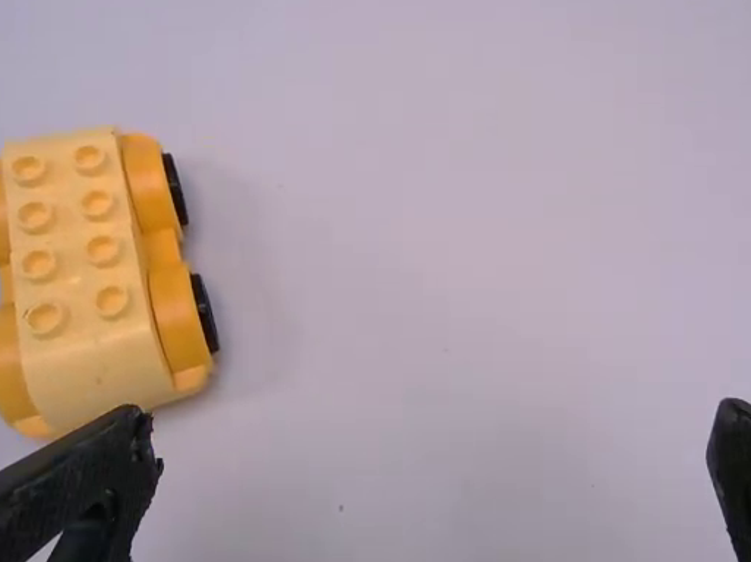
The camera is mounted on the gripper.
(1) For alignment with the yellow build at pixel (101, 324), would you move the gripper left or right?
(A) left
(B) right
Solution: (A) left
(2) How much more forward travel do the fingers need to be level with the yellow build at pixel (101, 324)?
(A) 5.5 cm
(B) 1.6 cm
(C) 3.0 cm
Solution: (A) 5.5 cm
